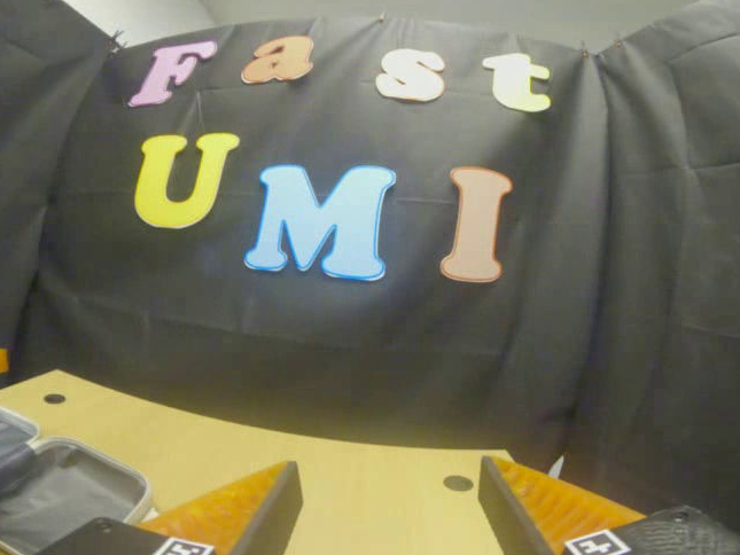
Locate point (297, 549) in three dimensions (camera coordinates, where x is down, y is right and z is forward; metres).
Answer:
(0.376, -0.095, 0.344)

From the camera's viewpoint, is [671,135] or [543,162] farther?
[543,162]

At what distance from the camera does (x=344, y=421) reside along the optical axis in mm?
813

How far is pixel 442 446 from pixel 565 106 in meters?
1.00

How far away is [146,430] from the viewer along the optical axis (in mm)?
566

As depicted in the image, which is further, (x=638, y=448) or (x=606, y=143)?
(x=606, y=143)

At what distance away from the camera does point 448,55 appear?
80.2cm

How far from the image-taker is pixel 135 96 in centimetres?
82.6

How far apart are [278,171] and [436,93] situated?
0.42 m

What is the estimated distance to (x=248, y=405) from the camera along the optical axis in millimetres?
818

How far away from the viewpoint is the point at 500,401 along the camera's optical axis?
2.617 feet

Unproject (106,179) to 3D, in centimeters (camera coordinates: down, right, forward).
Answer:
(-33.4, -72.1, 82.3)

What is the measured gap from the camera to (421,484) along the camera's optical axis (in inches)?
21.52

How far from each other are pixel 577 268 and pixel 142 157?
110.9cm

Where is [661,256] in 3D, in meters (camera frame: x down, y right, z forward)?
(-0.072, 0.586, 0.603)

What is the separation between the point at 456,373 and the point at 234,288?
1.785 ft

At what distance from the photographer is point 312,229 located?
81.3cm

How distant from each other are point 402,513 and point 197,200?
2.772 feet

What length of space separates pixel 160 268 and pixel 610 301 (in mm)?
1053

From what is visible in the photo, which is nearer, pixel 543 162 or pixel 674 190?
pixel 674 190

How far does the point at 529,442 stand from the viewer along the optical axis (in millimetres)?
783
